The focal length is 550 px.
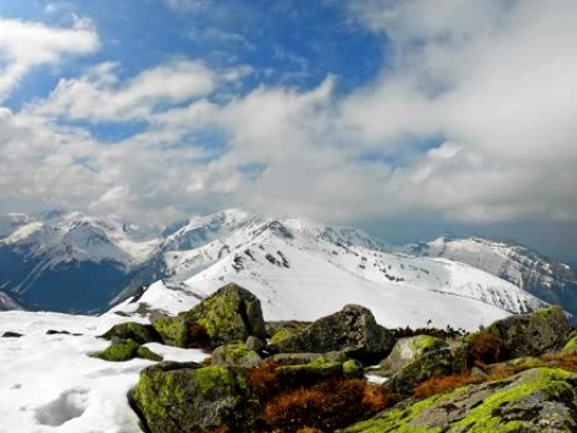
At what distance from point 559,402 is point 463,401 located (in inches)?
82.2

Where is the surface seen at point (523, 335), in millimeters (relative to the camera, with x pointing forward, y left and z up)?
(21189, -9073, -4599)

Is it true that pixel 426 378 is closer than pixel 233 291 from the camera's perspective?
Yes

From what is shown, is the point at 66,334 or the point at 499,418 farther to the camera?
the point at 66,334

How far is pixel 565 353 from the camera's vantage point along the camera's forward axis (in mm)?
16641

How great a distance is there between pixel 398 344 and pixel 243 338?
9311 millimetres

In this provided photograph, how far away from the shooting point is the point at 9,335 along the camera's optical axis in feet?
100

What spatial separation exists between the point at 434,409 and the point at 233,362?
10.4 meters

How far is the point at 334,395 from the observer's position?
13.7 metres

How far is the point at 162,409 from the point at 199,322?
13.9 m

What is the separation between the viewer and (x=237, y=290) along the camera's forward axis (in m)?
29.2

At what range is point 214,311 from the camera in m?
28.3

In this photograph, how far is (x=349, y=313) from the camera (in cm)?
2362

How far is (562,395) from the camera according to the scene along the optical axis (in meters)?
8.51

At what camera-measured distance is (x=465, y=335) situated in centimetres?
2709

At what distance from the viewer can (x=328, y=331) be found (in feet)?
75.9

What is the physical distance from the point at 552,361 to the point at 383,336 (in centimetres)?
911

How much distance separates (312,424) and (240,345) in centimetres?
864

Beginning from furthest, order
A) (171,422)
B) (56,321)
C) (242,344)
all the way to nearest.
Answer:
(56,321)
(242,344)
(171,422)

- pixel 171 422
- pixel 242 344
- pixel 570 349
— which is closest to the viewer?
pixel 171 422

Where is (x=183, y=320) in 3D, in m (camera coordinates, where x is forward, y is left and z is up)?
(28.33, 5.43, -5.39)

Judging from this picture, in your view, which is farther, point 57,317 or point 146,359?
point 57,317

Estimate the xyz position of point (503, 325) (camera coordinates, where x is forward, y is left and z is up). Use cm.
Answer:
(2145, -838, -426)
